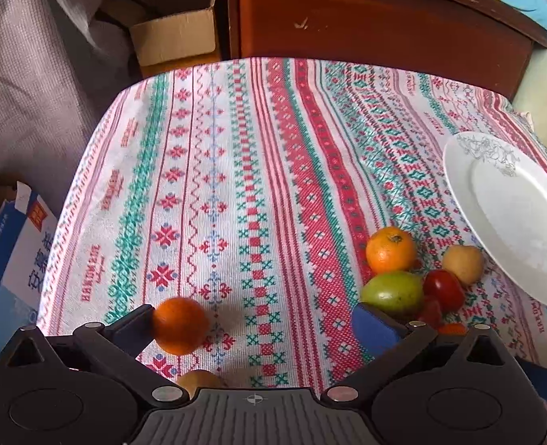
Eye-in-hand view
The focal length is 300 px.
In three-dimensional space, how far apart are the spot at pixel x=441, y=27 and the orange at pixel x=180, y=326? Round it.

~42 cm

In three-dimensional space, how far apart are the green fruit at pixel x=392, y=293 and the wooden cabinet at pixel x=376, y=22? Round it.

~30 cm

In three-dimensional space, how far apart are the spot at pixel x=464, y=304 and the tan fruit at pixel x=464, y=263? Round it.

~3 cm

